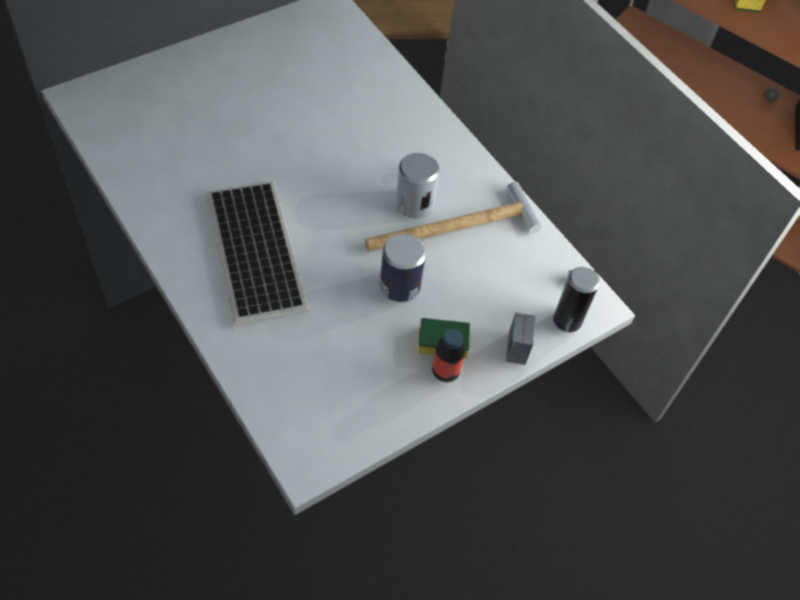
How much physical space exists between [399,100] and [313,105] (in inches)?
7.04

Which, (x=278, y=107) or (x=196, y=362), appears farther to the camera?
(x=196, y=362)

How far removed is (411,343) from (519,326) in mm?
189

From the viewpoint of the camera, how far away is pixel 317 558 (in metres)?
2.203

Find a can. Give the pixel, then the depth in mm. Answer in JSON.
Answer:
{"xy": [576, 299], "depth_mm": 1570}

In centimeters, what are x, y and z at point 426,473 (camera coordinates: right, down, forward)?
(6.6, 43.4, 234.3)

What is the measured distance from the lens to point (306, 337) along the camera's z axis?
1.613m

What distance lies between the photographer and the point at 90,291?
2567mm

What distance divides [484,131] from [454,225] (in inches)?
35.57

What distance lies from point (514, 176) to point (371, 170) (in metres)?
0.803

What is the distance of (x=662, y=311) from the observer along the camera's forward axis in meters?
2.232

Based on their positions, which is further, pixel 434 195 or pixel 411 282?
pixel 434 195

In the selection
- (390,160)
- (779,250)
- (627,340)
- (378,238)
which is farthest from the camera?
(779,250)

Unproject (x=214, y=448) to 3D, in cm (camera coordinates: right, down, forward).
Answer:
(-46.3, 37.0, 233.8)

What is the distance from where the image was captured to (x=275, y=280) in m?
1.657

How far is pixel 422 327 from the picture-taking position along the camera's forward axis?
1.605 meters

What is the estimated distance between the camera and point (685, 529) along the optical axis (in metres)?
2.311

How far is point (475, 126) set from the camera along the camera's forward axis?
260.9 cm

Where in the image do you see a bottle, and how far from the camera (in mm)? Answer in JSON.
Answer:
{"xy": [449, 356], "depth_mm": 1519}
